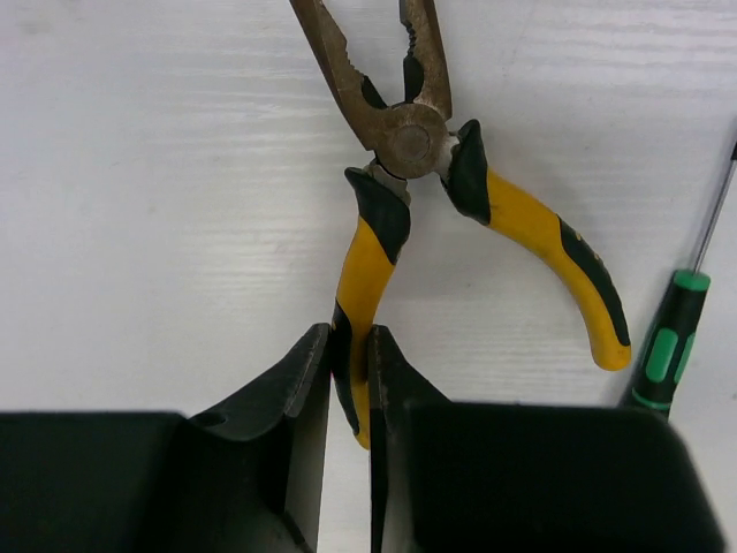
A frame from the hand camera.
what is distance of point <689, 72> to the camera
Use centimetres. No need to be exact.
12

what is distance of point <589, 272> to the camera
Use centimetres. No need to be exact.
13

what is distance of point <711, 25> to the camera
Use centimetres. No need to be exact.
12

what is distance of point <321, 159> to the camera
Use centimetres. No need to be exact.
14

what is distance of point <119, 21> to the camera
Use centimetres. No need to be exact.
13

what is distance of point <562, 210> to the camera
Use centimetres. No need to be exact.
14

